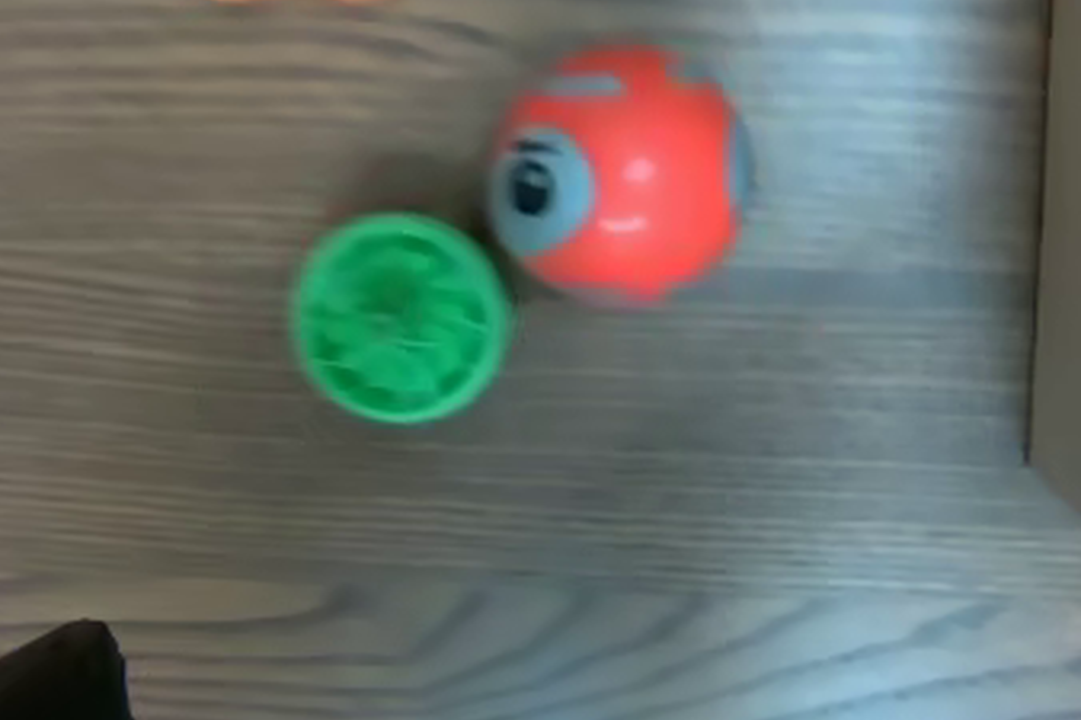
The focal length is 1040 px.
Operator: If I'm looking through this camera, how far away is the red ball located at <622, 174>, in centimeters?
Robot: The red ball located at <622, 174> sits about 21.0 centimeters away.
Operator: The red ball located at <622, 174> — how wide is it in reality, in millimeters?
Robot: It measures about 54 millimeters.
